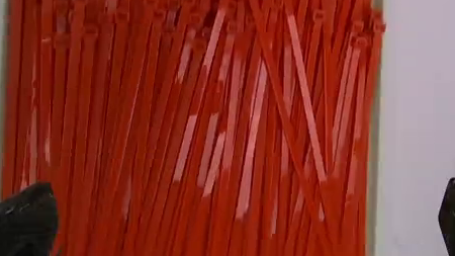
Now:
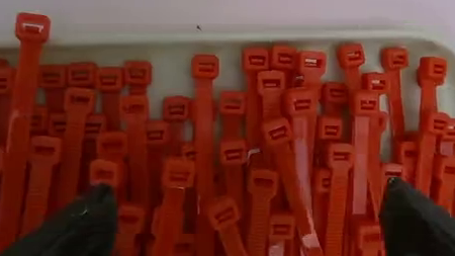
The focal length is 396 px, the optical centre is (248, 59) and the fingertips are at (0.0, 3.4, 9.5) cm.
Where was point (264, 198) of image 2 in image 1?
out of view
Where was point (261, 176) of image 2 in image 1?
out of view
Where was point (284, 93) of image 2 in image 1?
out of view
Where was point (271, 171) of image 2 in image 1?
out of view
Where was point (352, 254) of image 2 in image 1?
[310, 23]
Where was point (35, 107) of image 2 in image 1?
out of view
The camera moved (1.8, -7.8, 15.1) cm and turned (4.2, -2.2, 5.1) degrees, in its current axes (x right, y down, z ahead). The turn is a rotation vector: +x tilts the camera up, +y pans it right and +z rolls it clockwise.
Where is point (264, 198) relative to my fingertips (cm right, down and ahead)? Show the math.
Same point in image 1: out of view, so can't triangulate
Depth by eye ≈ 13.1 cm
Right of the camera = (x − centre x) × depth ÷ focal length = (264 − 248) × 13.1 ÷ 396 = 0.5 cm
Down from the camera = (y − centre y) × depth ÷ focal length = (198 − 59) × 13.1 ÷ 396 = 4.6 cm
From the fingertips = (right, down, depth) − fingertips = (0.5, 4.6, 13.1) − (0.0, 3.4, 9.5) = (0.5, 1.2, 3.6) cm
If I closed now, would that point be between the fingertips? no
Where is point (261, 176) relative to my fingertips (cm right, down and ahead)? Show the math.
Same point in image 1: out of view, so can't triangulate
Depth by eye ≈ 13.1 cm
Right of the camera = (x − centre x) × depth ÷ focal length = (261 − 248) × 13.1 ÷ 396 = 0.4 cm
Down from the camera = (y − centre y) × depth ÷ focal length = (176 − 59) × 13.1 ÷ 396 = 3.9 cm
From the fingertips = (right, down, depth) − fingertips = (0.4, 3.9, 13.1) − (0.0, 3.4, 9.5) = (0.4, 0.5, 3.6) cm
If I closed now, would that point be between the fingertips? no
